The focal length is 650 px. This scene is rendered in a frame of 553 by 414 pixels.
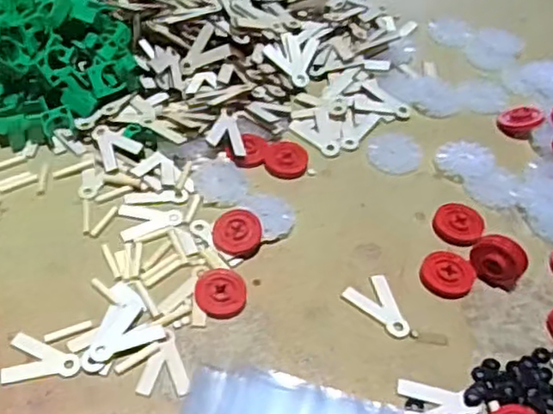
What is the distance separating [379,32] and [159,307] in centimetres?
32.6

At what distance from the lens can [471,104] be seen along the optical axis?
21.88 inches

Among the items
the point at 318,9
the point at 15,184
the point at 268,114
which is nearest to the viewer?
the point at 15,184

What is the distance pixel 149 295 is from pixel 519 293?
236 mm

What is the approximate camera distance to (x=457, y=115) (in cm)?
54.5

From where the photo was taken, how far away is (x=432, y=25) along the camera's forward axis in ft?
2.052

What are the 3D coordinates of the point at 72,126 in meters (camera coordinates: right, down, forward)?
(-0.155, -0.062, 0.479)

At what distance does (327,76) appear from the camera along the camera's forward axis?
0.555 meters

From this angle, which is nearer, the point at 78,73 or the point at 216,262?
the point at 216,262

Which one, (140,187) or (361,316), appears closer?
(361,316)

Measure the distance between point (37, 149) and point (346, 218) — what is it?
23.4 centimetres

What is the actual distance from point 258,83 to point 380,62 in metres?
0.105

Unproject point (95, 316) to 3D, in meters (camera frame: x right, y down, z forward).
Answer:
(-0.111, 0.067, 0.385)

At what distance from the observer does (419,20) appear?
63.1cm

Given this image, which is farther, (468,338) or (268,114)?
(268,114)

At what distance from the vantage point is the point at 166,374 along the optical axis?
369 millimetres

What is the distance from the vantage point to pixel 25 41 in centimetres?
47.4

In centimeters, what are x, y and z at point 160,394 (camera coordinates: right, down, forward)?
(-6.6, 10.8, 36.1)

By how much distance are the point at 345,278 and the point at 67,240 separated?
7.34 inches

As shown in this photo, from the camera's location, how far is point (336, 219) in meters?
0.465

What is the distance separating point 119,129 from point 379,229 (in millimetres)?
205

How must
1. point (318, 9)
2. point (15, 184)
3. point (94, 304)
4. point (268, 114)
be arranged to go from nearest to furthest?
point (94, 304) → point (15, 184) → point (268, 114) → point (318, 9)

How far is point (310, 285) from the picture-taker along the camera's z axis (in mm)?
425
